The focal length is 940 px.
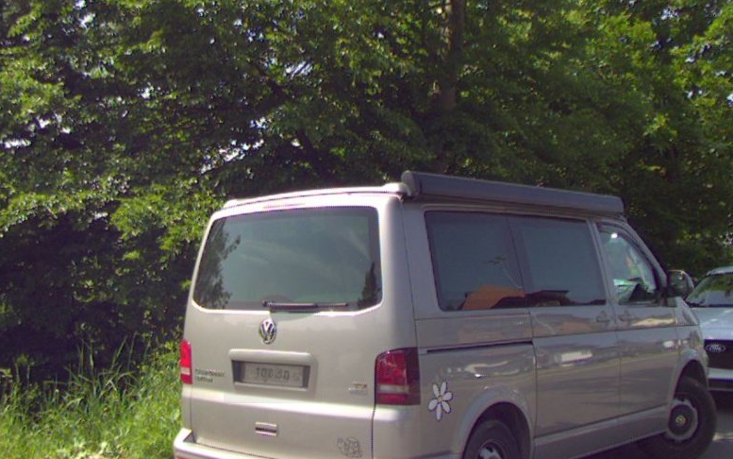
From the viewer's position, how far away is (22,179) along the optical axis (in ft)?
31.1

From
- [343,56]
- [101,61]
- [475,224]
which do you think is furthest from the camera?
[101,61]

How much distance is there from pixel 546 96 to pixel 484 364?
300 inches

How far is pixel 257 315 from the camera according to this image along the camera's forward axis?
5.44m

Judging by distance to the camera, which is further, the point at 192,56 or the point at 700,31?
the point at 700,31

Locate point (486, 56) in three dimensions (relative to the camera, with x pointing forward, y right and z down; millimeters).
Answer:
(11023, 1290, -1868)

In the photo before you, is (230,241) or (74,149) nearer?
(230,241)

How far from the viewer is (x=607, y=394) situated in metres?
6.51

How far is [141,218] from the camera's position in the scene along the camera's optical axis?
29.6 feet

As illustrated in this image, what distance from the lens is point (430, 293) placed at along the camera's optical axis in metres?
5.08

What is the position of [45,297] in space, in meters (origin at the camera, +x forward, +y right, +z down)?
(11.86, -4.22, 0.86)

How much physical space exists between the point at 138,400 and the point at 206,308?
223cm

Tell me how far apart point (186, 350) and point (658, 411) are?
3581 mm

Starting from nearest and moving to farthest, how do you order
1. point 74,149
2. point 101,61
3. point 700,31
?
point 74,149 < point 101,61 < point 700,31

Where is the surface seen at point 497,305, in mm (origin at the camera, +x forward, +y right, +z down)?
(5529, 715, 416)

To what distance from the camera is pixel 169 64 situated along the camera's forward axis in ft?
33.3

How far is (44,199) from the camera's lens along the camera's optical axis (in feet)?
29.1

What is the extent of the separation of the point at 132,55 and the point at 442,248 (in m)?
6.41

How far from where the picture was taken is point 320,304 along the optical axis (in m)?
5.13

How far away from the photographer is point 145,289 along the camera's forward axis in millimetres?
9864

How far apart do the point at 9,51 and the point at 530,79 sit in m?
6.89

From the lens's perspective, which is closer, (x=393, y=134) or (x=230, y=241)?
(x=230, y=241)

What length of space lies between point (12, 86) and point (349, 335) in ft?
21.8
